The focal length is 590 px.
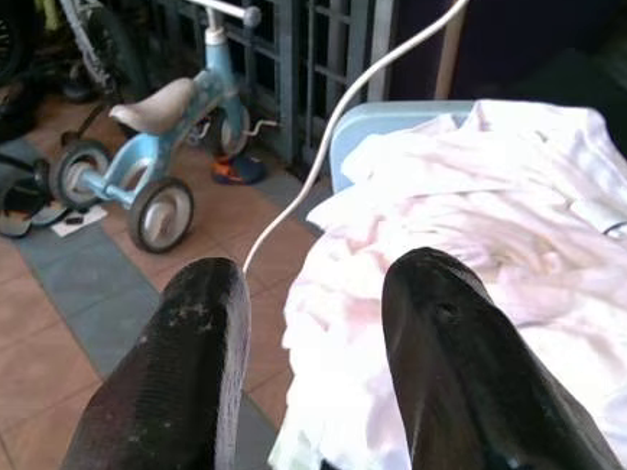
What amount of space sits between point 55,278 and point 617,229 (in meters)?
1.122

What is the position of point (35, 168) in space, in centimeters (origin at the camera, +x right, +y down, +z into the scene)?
(-66.1, -15.8, 134.9)

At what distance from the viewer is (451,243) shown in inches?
13.09

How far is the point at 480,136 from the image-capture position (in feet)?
1.470

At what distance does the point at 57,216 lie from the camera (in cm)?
133.3

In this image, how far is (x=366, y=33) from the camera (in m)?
1.235

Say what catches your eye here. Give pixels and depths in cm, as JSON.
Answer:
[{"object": "white cloth", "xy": [564, 300], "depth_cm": 28.0}]

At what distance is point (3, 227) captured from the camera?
1.286 m

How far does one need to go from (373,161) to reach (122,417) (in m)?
0.436

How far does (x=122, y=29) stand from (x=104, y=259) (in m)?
0.561

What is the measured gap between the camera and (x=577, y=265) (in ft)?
1.047

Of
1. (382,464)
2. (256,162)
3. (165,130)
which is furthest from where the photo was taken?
(256,162)

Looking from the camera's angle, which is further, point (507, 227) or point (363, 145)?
point (363, 145)

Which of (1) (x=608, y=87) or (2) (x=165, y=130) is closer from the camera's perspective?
(1) (x=608, y=87)

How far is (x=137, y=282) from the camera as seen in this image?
1.201 m

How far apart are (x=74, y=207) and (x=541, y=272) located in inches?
48.84

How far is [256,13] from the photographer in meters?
1.220

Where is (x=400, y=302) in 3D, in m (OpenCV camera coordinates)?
(0.013, 0.011, 0.091)
